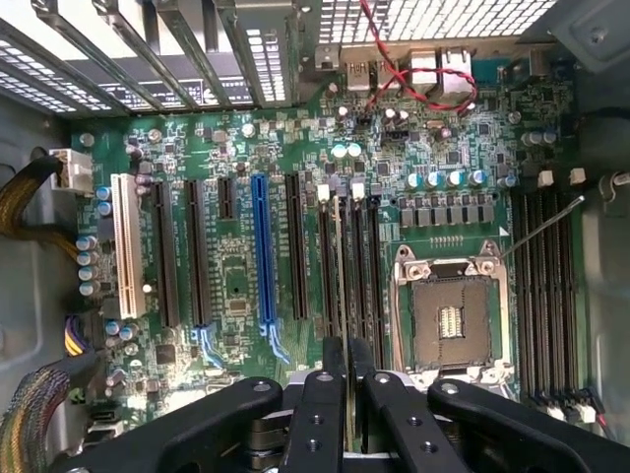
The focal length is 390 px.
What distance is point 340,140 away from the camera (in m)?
0.248

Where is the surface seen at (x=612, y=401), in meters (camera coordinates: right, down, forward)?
(0.187, 0.100, 0.239)

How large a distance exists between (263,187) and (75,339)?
0.135 metres

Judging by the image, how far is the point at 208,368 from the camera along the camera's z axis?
24.8cm

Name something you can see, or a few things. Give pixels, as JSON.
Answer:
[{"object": "single ram", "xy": [341, 286]}]

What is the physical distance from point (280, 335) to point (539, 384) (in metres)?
0.173

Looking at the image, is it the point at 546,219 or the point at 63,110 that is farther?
the point at 546,219

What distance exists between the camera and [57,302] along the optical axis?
9.04 inches

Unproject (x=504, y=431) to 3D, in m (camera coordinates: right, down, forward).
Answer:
(0.043, 0.043, 0.086)

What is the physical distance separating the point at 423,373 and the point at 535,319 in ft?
0.269

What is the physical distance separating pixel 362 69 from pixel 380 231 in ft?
0.324

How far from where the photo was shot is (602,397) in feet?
0.808

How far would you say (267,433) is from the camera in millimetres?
97

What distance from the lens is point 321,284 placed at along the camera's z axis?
0.249 meters

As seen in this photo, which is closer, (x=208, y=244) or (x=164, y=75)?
(x=164, y=75)

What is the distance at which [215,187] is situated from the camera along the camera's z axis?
0.246 m

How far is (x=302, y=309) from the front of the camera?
9.54 inches
